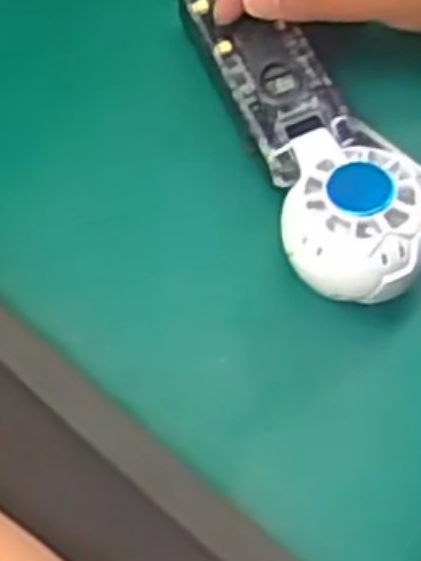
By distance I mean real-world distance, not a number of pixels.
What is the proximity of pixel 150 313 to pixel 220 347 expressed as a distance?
0.112 feet

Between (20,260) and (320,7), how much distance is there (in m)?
0.175

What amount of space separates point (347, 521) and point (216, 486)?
5.5 centimetres

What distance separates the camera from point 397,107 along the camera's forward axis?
0.506 m

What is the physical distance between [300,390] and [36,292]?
0.404 feet

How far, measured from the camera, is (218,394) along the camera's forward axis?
1.539 ft

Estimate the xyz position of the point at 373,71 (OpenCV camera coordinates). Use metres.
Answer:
(0.078, -0.099, 0.504)

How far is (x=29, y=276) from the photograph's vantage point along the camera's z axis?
48.5 cm

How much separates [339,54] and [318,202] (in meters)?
0.102

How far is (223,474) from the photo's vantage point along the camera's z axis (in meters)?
0.457

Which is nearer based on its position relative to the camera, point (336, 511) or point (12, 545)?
point (12, 545)

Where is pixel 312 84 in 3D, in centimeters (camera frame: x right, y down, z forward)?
(4.6, -8.8, 47.5)

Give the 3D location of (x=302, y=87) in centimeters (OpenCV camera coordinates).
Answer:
(4.1, -8.6, 47.2)

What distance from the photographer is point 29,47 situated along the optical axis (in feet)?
1.747

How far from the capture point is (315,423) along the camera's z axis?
1.532 feet

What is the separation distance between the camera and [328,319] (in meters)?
0.482

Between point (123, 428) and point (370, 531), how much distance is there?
0.355ft

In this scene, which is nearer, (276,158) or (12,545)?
(12,545)

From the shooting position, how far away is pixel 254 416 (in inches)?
18.38

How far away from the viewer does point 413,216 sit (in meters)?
0.429

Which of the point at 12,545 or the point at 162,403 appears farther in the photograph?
the point at 162,403
